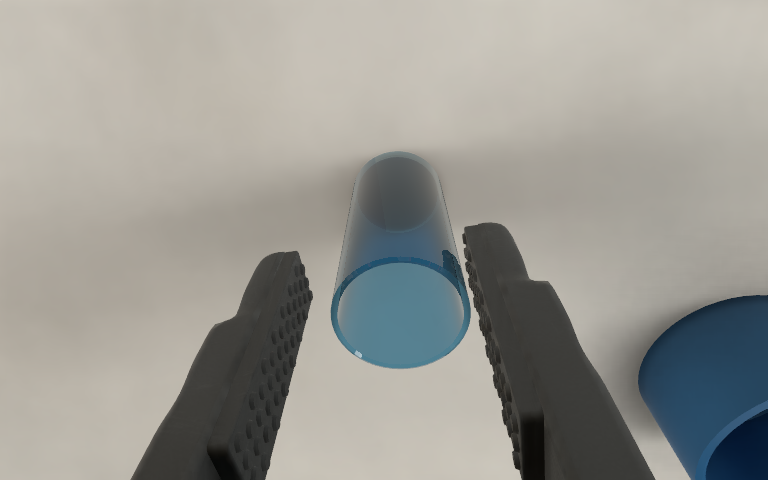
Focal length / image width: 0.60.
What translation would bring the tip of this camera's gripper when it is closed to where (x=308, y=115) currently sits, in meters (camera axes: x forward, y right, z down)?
(0.023, -0.026, -0.042)

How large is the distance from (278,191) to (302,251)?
0.026 m

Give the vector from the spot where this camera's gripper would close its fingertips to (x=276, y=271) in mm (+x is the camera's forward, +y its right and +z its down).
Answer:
(-21, -26, 7)

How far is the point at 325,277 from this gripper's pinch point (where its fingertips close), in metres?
0.061

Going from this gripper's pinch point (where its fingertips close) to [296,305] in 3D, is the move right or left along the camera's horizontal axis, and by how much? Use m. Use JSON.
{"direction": "left", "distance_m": 0.021}

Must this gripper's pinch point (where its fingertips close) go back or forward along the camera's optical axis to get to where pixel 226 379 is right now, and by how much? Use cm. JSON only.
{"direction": "back", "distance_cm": 5.3}

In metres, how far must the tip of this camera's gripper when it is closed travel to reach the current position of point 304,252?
0.058

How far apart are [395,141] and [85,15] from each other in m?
0.103

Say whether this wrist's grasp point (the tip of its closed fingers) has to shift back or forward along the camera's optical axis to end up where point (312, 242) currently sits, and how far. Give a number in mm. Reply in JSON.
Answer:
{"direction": "forward", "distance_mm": 46}

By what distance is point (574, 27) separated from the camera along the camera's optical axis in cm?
14.4

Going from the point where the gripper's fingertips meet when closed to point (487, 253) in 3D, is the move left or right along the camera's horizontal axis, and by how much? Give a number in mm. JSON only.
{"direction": "right", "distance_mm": 23}

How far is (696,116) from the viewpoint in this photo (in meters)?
0.156

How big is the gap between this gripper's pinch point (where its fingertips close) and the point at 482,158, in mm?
53

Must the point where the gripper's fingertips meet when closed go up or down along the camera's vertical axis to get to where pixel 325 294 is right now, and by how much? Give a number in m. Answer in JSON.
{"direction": "down", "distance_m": 0.022}

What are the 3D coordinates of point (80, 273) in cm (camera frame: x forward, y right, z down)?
(19.0, -12.3, 1.4)

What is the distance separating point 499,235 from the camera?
110 millimetres

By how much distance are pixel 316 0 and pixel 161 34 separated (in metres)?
0.050

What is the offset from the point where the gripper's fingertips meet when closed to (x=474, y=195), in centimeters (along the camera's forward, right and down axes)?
(3.6, 3.2, -1.7)

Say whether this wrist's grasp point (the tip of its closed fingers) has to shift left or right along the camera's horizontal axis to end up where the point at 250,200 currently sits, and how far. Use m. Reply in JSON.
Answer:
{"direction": "left", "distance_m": 0.050}

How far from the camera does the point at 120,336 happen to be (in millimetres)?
206
